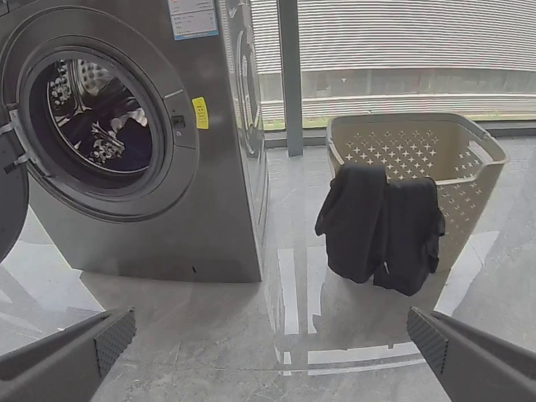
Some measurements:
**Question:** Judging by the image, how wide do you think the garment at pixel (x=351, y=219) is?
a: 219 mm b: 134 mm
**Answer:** b

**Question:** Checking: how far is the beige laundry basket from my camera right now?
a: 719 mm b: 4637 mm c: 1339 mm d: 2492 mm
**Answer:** a

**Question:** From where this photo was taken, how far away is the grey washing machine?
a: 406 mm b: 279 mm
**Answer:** a

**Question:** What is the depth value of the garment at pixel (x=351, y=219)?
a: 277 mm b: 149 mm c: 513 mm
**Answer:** c

